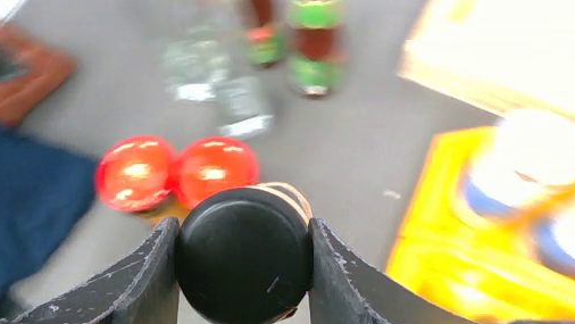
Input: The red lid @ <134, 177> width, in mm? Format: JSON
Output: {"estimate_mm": 65}
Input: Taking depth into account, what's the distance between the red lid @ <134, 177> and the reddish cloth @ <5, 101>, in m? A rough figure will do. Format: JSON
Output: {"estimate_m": 0.29}
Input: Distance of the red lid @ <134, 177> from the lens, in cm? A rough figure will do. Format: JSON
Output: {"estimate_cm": 38}
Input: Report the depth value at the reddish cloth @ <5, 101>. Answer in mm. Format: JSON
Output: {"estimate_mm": 554}
